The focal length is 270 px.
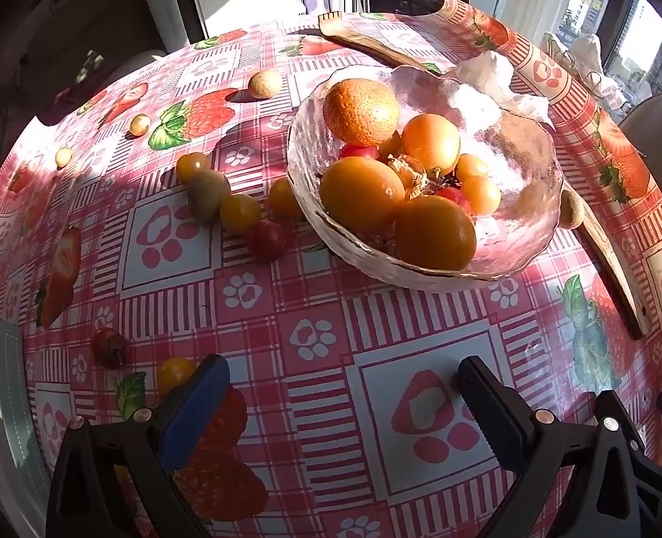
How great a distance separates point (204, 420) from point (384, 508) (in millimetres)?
92

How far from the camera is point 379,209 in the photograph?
12.0 cm

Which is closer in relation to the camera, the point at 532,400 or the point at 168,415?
the point at 168,415

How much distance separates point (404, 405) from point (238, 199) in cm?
13.5

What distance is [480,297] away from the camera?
0.13m

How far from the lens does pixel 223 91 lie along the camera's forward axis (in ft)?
0.74

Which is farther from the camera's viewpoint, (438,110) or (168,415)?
(438,110)

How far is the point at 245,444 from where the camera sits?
10.6cm

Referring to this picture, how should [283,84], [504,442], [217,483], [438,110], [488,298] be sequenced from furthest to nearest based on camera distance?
[283,84], [438,110], [488,298], [217,483], [504,442]

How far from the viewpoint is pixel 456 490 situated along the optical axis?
0.303 feet

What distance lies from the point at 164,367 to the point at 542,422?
0.15m

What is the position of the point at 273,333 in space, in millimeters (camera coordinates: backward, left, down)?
(-129, 28, 31)

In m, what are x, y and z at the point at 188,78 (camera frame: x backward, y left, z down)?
(-0.253, 0.184, -0.245)

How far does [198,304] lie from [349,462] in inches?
4.34

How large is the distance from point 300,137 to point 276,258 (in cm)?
6.4

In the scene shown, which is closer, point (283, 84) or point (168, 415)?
point (168, 415)

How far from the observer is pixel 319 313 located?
0.13 meters

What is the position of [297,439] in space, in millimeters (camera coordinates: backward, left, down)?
(-108, 16, 78)

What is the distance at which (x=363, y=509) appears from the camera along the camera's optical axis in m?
0.09

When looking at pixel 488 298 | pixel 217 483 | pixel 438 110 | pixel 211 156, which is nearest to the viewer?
pixel 217 483

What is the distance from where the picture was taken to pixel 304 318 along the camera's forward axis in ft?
0.43

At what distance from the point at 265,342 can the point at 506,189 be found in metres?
0.17

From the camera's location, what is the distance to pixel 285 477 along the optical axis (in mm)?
100
